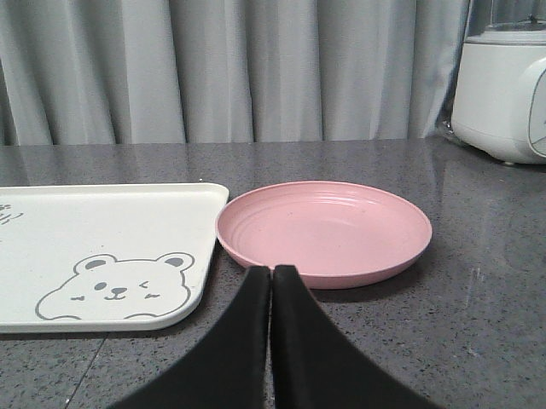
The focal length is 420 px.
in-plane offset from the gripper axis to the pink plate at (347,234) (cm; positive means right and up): [7.6, -11.6]
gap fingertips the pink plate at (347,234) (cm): 30.1
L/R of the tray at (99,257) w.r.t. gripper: left
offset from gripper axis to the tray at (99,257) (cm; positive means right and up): [-15.4, -12.4]
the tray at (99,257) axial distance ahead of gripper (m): 0.238
